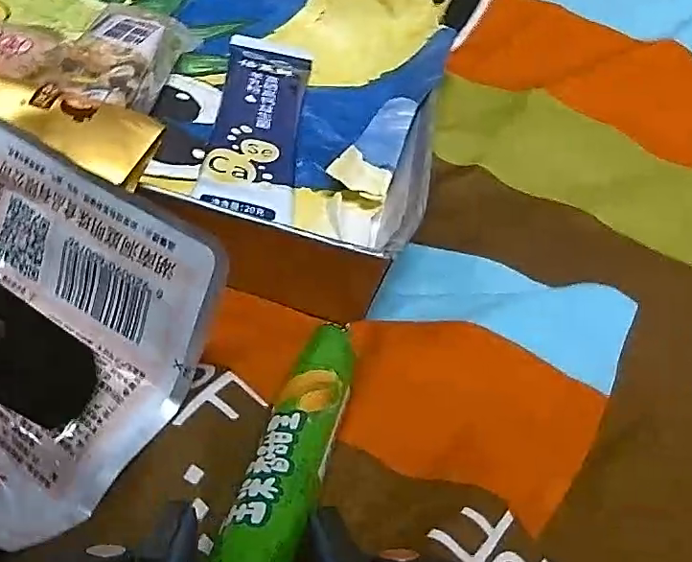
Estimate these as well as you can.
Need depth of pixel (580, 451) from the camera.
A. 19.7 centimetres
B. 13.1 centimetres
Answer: A
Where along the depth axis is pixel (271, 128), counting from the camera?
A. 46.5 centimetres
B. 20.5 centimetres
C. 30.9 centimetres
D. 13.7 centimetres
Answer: C
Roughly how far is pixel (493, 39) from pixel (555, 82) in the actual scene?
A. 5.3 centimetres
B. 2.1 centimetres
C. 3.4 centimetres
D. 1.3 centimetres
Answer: A
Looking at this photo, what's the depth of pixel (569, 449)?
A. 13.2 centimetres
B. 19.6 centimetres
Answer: B
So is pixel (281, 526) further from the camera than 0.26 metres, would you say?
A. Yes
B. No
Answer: B
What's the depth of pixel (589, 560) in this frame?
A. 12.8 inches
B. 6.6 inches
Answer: B
